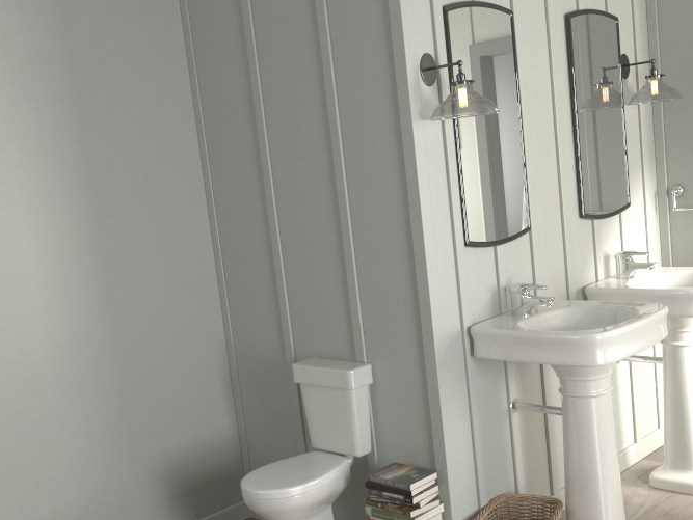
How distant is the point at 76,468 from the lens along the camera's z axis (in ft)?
11.4

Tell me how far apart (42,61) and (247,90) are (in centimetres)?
77

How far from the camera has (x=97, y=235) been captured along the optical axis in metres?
3.56

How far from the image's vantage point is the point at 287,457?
3849mm

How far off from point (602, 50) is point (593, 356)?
1.60 meters

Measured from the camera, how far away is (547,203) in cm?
369

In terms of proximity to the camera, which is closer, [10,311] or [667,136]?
[10,311]

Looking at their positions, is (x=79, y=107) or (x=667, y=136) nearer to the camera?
(x=79, y=107)

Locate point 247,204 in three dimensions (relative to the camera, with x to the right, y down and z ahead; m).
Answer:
(-0.40, -0.22, 3.76)

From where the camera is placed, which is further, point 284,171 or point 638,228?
point 638,228

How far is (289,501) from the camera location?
10.4ft

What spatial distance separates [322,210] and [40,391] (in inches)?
49.1

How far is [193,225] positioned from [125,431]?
90cm

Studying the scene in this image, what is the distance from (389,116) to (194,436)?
5.37 ft

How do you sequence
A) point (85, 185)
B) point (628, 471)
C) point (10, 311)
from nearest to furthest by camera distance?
1. point (10, 311)
2. point (85, 185)
3. point (628, 471)

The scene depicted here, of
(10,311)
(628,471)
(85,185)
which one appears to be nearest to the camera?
(10,311)

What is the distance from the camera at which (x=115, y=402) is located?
11.9ft

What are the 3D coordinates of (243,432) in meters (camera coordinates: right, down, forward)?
(-0.45, 0.76, 4.02)

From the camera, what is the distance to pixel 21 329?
11.0 ft

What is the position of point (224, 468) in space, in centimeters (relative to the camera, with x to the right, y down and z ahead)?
(-53, 92, 399)

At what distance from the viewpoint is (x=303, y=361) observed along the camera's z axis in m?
3.55

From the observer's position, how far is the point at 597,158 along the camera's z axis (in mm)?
3946

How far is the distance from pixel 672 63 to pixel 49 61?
2.73 meters
